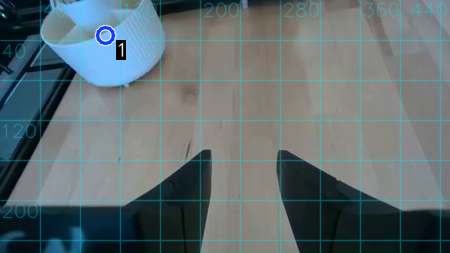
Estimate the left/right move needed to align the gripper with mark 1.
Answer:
Left: 151mm.
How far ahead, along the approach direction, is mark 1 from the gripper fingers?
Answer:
189mm.
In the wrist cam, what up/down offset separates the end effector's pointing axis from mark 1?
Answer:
Up: 63mm.
